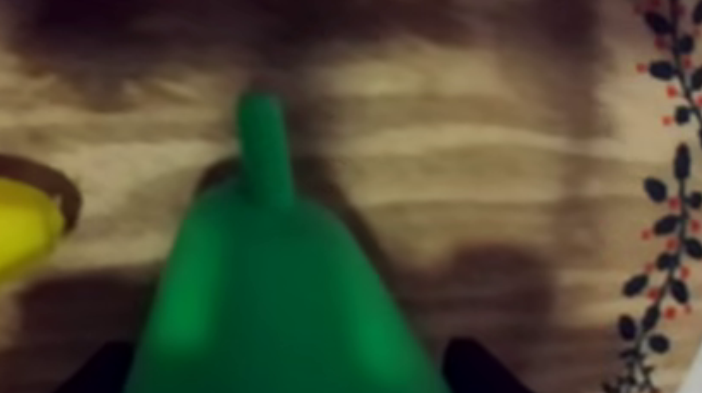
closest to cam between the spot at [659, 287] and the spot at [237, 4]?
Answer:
The spot at [237, 4]
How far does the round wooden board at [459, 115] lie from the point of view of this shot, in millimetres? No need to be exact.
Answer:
133 millimeters
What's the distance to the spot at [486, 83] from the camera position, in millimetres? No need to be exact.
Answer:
133 millimeters
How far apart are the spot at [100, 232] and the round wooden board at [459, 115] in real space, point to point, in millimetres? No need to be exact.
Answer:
75 millimeters
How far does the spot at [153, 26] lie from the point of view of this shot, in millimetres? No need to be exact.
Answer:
120 millimeters
